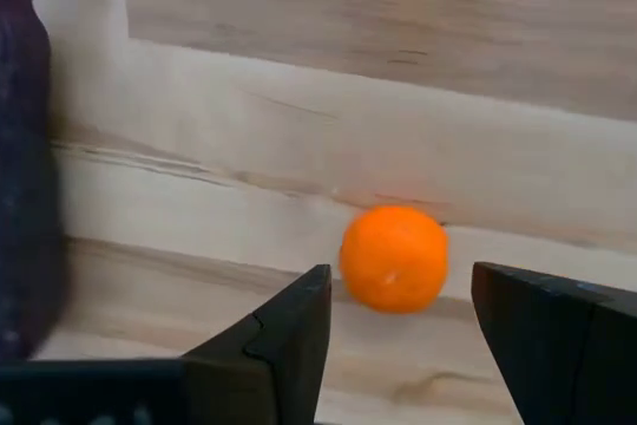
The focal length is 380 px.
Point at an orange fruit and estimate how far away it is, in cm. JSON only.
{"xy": [394, 256], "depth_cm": 14.6}
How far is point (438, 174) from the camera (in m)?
0.156
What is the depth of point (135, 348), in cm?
20.0
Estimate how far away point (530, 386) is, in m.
0.077
